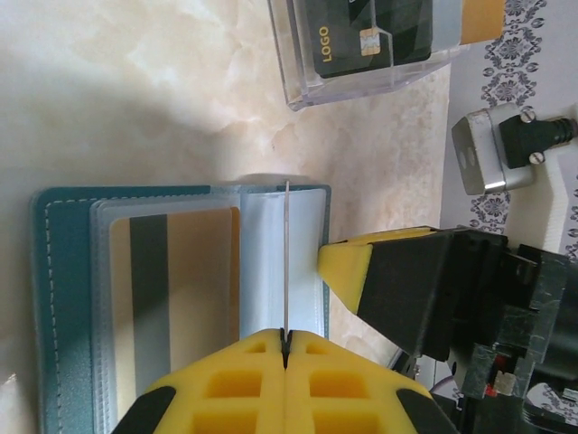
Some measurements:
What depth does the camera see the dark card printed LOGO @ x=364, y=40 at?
6.4 inches

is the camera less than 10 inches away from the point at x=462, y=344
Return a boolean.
true

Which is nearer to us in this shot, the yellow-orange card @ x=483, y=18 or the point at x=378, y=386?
the point at x=378, y=386

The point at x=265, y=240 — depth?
5.8 inches

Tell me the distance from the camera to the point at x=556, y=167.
6.1 inches

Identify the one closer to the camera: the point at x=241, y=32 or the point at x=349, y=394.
the point at x=349, y=394

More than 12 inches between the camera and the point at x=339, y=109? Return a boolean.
false

